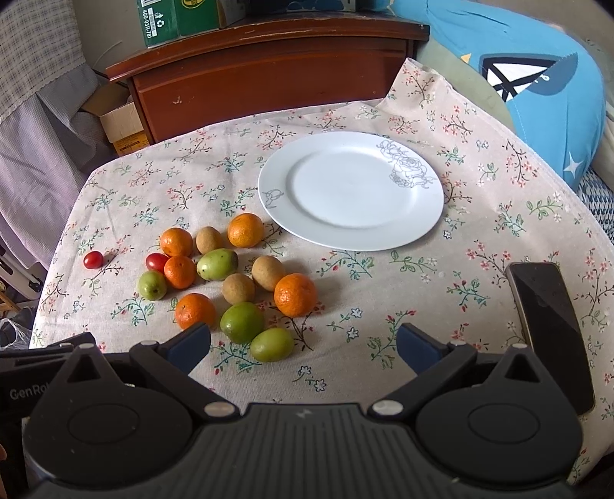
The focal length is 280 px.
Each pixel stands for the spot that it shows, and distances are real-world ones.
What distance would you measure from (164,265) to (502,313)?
12.25 inches

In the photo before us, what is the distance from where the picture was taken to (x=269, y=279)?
22.2 centimetres

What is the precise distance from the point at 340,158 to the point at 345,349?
0.782 feet

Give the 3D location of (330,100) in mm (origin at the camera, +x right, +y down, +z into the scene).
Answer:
(46, -259, 418)

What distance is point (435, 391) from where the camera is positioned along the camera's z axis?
0.062m

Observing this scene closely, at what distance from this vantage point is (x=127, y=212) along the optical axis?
0.320 m

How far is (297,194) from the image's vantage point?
30.4 centimetres

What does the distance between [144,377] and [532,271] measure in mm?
313

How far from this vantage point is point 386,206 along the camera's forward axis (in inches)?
11.32

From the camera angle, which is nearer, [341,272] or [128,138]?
[341,272]

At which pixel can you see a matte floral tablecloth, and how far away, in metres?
(384,307), 0.223 metres

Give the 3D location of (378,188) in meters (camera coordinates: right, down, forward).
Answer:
(0.085, -0.078, 0.306)

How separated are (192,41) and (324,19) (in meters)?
0.184

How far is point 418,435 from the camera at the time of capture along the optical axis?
1.83 inches

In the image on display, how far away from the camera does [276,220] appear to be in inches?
10.52

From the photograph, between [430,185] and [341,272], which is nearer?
[341,272]

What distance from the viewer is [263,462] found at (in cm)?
4.1

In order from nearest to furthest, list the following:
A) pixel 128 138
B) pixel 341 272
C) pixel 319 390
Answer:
1. pixel 319 390
2. pixel 341 272
3. pixel 128 138
